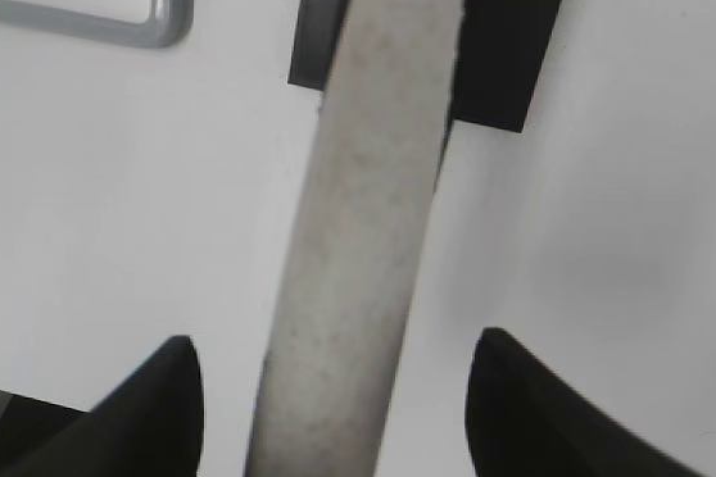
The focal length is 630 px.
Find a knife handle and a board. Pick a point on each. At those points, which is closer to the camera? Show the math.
Knife handle: at (365, 223), depth ≈ 7.1 cm
Board: at (166, 25), depth ≈ 20.1 cm
Depths: 7.1 < 20.1
Answer: knife handle
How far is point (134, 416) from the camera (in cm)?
8.7
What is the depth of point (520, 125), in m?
0.201
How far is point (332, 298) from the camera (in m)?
0.078
